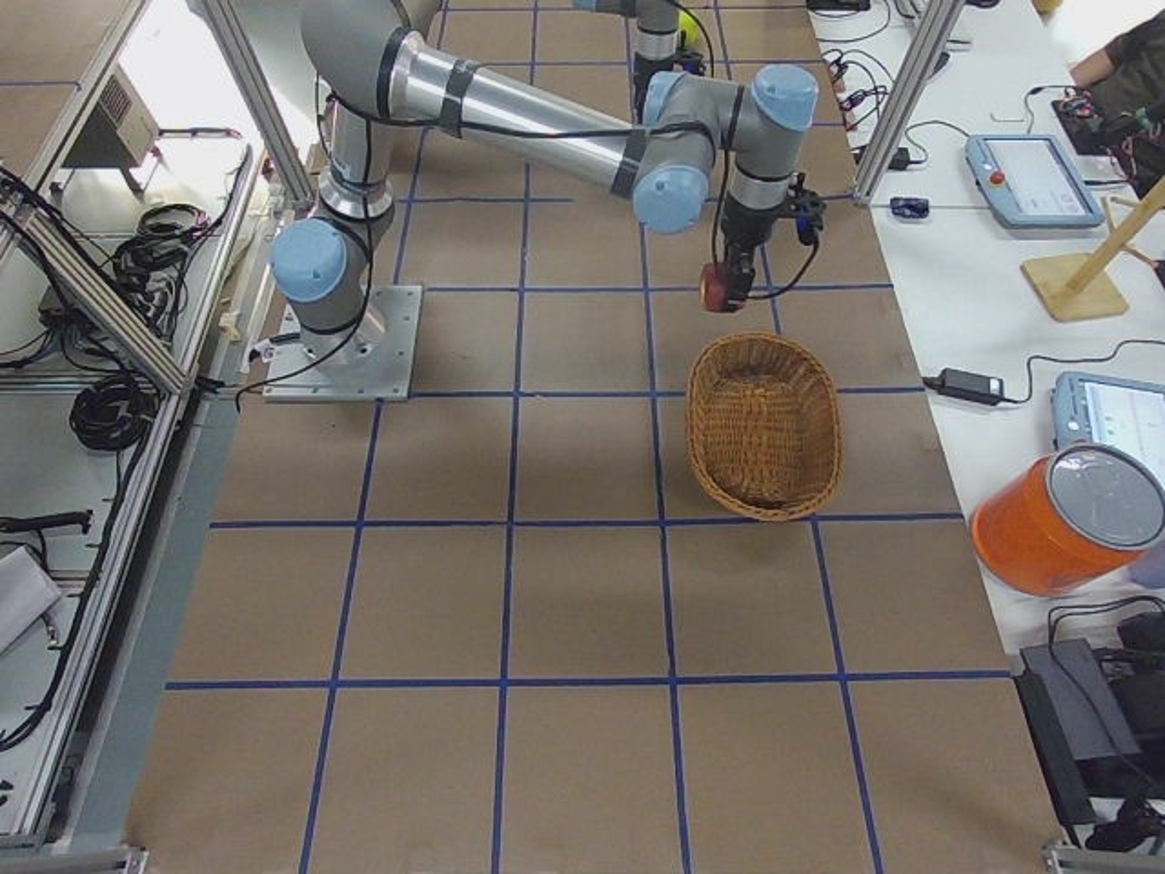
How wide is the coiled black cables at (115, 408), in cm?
22.2
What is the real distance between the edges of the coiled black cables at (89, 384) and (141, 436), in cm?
24.6
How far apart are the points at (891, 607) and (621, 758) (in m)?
0.451
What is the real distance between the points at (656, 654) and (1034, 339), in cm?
100.5
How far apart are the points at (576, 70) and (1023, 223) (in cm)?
108.1
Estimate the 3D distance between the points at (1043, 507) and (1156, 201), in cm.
66.2
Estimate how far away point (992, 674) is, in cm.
94.3
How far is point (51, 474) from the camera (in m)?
1.851
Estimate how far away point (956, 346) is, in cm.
132.2
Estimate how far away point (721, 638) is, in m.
0.975
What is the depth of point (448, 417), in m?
1.163
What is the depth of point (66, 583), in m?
1.681
